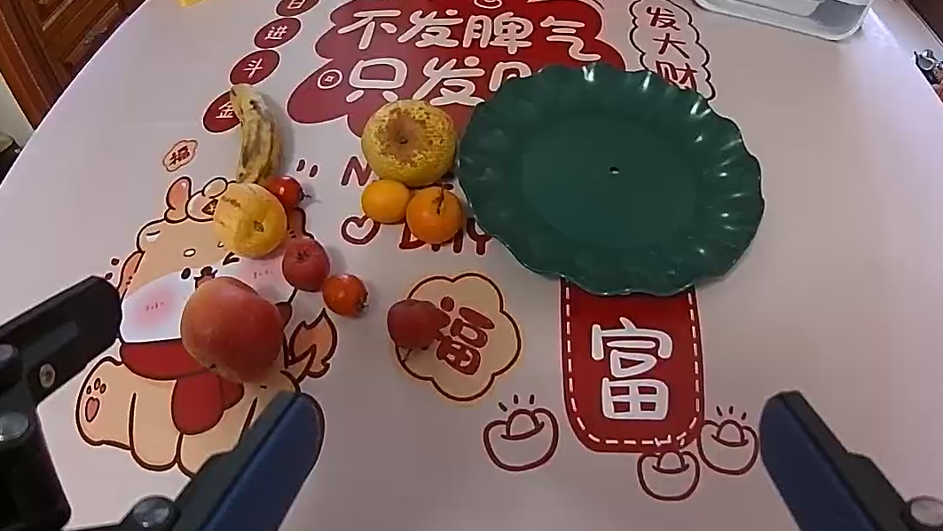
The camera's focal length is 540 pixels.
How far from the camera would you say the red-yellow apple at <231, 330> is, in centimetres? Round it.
27 cm, roughly.
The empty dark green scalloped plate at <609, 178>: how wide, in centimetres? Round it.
Something like 24 cm.
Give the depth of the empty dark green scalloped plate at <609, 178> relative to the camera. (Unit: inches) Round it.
Maybe 17 in.
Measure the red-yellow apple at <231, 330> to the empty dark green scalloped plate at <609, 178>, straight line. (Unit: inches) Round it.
It comes to 12 in.
